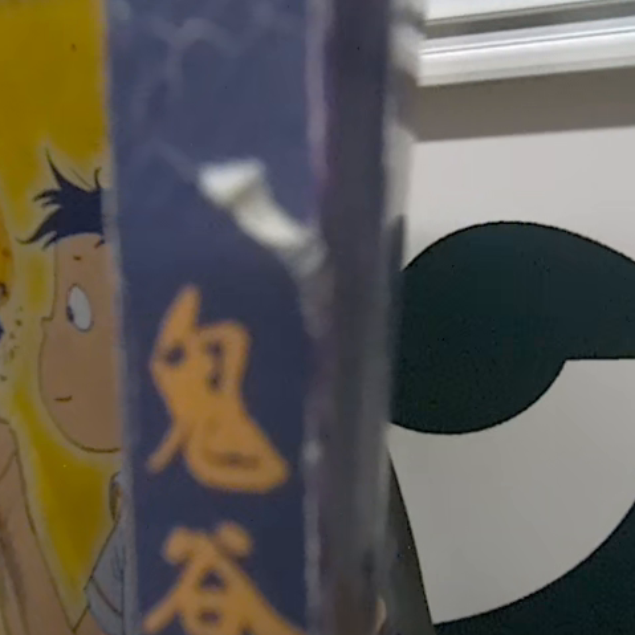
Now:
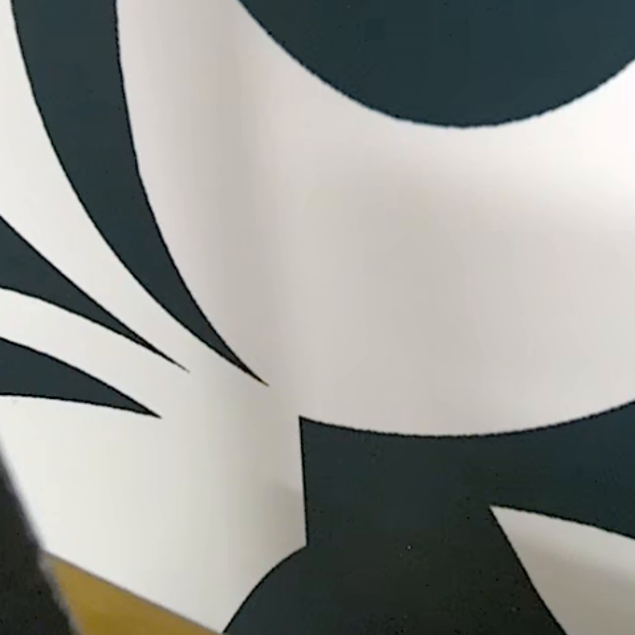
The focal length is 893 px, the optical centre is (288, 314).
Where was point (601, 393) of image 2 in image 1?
[550, 568]
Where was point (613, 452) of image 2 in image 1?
[561, 603]
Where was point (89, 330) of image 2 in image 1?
hidden
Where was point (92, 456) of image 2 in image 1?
out of view
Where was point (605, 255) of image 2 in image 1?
[542, 490]
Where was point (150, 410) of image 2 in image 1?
out of view
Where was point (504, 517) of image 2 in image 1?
out of view
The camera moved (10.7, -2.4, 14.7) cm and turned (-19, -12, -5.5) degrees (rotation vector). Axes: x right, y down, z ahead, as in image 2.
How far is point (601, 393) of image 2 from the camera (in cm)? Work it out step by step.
Same point in image 1: (550, 568)
Lens distortion: small, but non-square pixels can throw off triangulation
Estimated depth ≈ 19.6 cm
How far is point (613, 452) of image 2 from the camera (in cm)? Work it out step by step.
Same point in image 1: (561, 603)
Lens distortion: small, but non-square pixels can throw off triangulation
Estimated depth ≈ 20.1 cm
